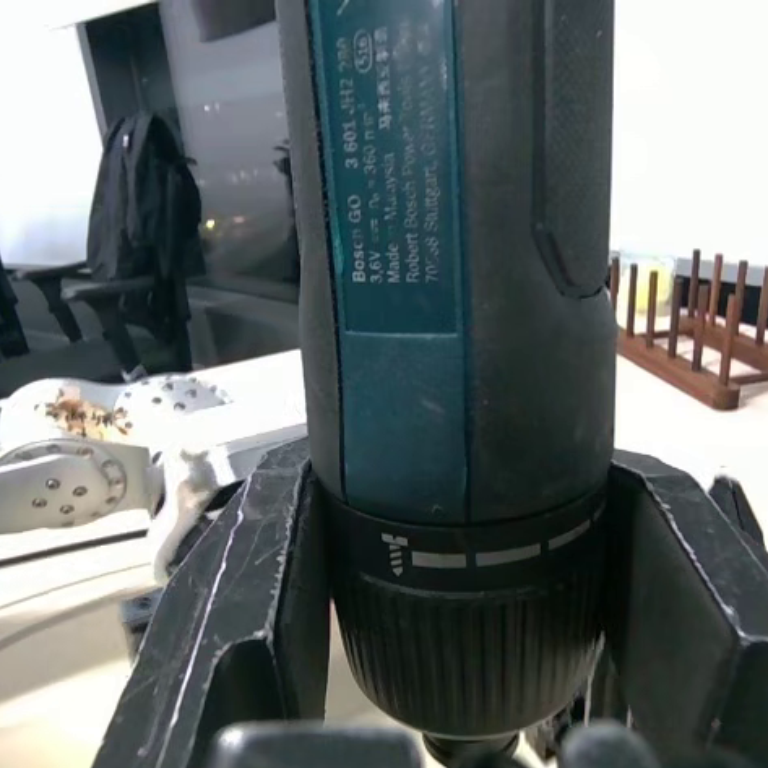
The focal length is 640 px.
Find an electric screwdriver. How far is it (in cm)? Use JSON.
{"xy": [450, 120], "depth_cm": 6.0}
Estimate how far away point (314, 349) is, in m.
0.07
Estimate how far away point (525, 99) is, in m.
0.06
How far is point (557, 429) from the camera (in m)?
0.07
